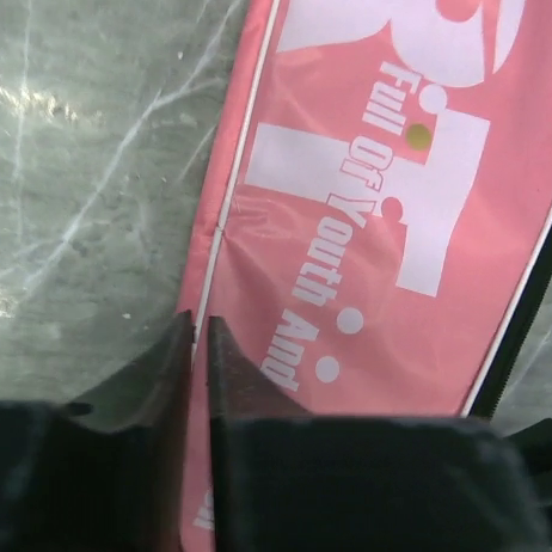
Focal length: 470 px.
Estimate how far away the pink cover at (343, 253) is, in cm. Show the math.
Physical span ~ 15.8 cm
Endpoints: (197, 217), (516, 297)
Apparent span = sqrt((516 - 197)**2 + (297 - 217)**2) = 329 px
Depth = focal length * physical span / apparent span = 470 * 15.8 / 329 = 22.6 cm
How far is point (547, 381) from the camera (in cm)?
31.3
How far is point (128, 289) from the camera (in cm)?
22.7
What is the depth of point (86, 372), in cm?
22.7
